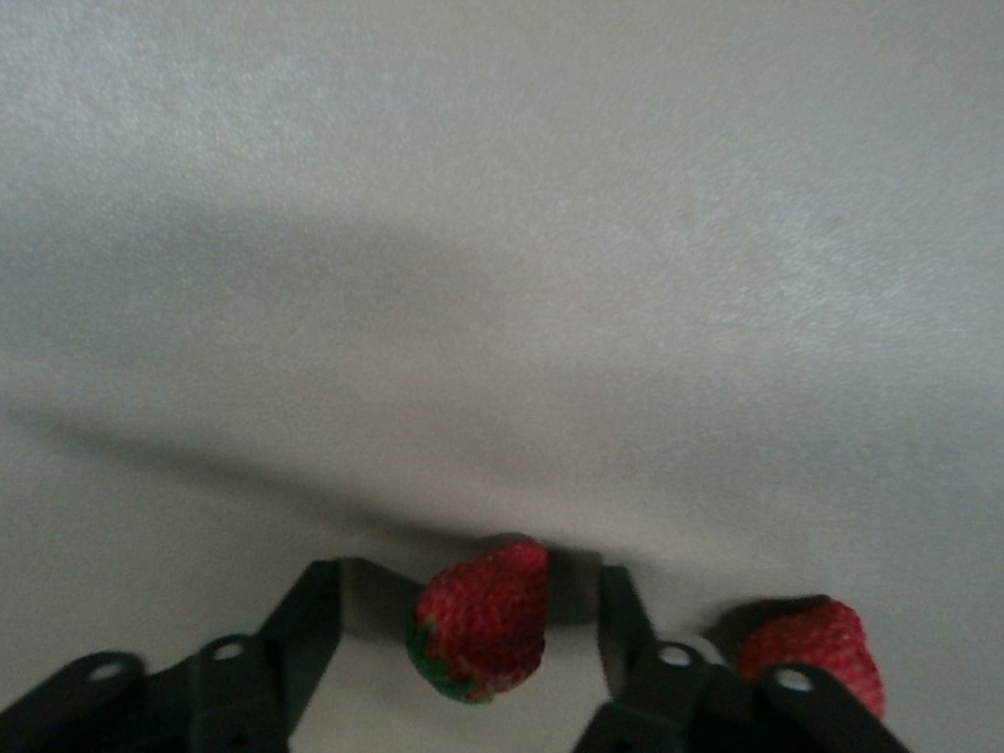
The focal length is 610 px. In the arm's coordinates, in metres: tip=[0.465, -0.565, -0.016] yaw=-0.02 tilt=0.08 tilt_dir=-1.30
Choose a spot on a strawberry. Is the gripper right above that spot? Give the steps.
Strawberry: pixel (476, 642)
Where the gripper would land: (468, 613)
Offset right in the image ≈ 0.003 m
Offset up in the image ≈ 0.012 m, after correcting for the viewing angle (in raw pixels, the point is below the landing spot)
Image right, in the arm's axes = (cos(yaw), sin(yaw)) = (cos(-0.02), sin(-0.02)) = (1.000, -0.020)
Image up, in the arm's axes = (-sin(yaw), cos(yaw)) = (0.020, 1.000)
Move = offset right · image right + offset up · image up = 0.003 · (1.000, -0.020) + 0.012 · (0.020, 1.000) = (0.003, 0.012) m
New position = tip + move = (0.465, -0.565) + (0.003, 0.012) = (0.468, -0.553) m
Distance to move = √(0.003² + 0.012²) = 0.012 m
Lined up (within 0.02 m)? 0.012 < 0.02, so yes
